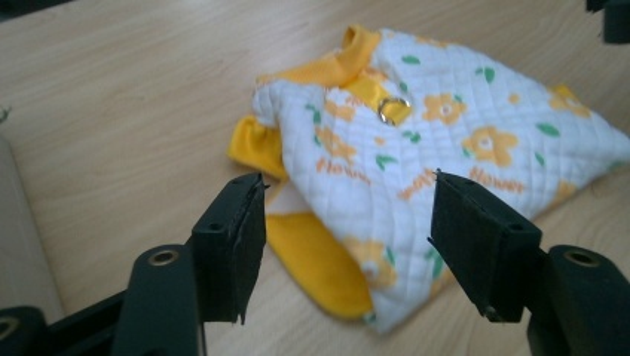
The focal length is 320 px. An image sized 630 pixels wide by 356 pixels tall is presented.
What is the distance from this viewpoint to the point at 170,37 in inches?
11.95

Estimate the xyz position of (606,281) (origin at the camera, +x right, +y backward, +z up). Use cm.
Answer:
(5.3, -5.8, -1.9)

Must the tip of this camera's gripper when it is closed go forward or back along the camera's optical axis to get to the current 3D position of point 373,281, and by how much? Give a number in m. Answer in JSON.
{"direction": "forward", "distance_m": 0.030}

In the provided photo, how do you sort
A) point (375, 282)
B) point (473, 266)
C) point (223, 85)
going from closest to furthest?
point (473, 266)
point (375, 282)
point (223, 85)

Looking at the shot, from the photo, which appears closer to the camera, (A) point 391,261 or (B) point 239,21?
(A) point 391,261

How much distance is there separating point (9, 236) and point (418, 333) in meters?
0.205

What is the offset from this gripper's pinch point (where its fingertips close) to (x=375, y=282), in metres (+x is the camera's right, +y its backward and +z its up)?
(0.017, -0.030, -0.039)

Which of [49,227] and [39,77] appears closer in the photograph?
[49,227]

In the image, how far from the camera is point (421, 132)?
0.210 metres

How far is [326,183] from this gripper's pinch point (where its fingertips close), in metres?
0.043

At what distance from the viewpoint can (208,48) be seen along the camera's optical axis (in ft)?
0.965

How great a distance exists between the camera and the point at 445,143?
0.199 metres

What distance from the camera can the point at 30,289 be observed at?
14.5 cm

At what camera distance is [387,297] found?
14.7 cm

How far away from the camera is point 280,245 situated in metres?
0.182

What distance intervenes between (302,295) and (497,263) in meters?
0.121

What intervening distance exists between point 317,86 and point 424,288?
14.1cm

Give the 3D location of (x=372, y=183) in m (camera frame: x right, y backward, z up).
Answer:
(0.029, -0.167, -0.003)

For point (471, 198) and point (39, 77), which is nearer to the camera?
point (471, 198)

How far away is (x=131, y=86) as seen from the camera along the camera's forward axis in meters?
0.265

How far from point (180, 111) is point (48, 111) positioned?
0.103m

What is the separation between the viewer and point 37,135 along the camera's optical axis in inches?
9.25

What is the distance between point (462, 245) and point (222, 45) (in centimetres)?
28.4

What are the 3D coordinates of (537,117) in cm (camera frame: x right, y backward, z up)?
(13.5, -19.5, 3.7)

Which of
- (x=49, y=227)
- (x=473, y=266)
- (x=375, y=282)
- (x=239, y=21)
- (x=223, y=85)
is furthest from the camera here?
(x=239, y=21)

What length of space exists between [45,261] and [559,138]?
0.988 feet

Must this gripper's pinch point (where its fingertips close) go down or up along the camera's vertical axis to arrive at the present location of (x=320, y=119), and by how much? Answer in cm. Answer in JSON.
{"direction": "up", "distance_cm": 4.2}
